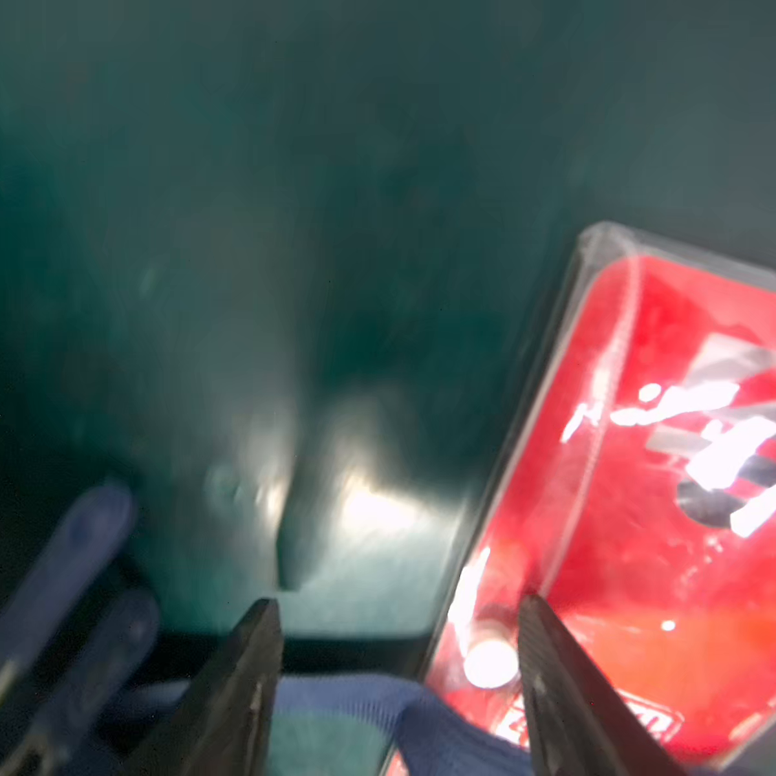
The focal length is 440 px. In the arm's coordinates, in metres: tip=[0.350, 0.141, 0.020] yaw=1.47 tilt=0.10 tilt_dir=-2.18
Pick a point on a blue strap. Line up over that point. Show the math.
Blue strap: pixel (346, 705)
Where the gripper would land: (389, 595)
Error right in the picture ~ -0.011 m
Error up in the picture ~ -0.037 m
Picture right, in the arm's axes = (cos(yaw), sin(yaw)) = (cos(1.47), sin(1.47)) = (0.101, 0.995)
Picture up, in the arm's axes = (-sin(yaw), cos(yaw)) = (-0.995, 0.101)
Move = error right * picture right + error up * picture up = -0.011 * (0.101, 0.995) + (-0.037) * (-0.995, 0.101) = (0.036, -0.015) m
Target = tip + move = (0.350, 0.141) + (0.036, -0.015) = (0.386, 0.126) m
Length of the move = sqrt(0.036**2 + (-0.015)**2) = 0.039 m
Lined up before moving (within 0.02 m)? 0.039 >= 0.02, so no
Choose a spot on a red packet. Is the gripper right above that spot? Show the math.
Red packet: pixel (730, 537)
Where the gripper would land: (389, 595)
Error right in the picture ~ 0.070 m
Error up in the picture ~ 0.019 m
Picture right, in the arm's axes = (cos(yaw), sin(yaw)) = (cos(1.47), sin(1.47)) = (0.101, 0.995)
Picture up, in the arm's axes = (-sin(yaw), cos(yaw)) = (-0.995, 0.101)
Move = error right * picture right + error up * picture up = 0.070 * (0.101, 0.995) + 0.019 * (-0.995, 0.101) = (-0.012, 0.072) m
Target = tip + move = (0.350, 0.141) + (-0.012, 0.072) = (0.338, 0.213) m
Length of the move = sqrt((-0.012)**2 + 0.072**2) = 0.073 m
Lined up (within 0.02 m)? 0.073 >= 0.02, so no
